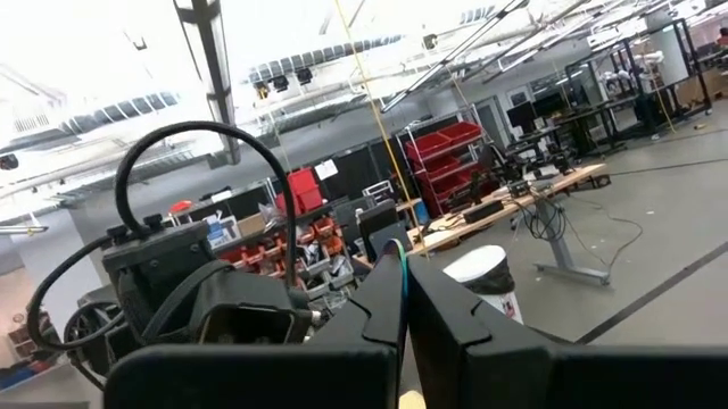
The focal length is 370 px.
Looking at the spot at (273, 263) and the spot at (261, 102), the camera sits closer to the spot at (273, 263).
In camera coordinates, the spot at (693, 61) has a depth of 16.2ft.
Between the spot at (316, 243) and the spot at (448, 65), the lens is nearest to the spot at (316, 243).
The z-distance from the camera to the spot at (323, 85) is 14.9ft.
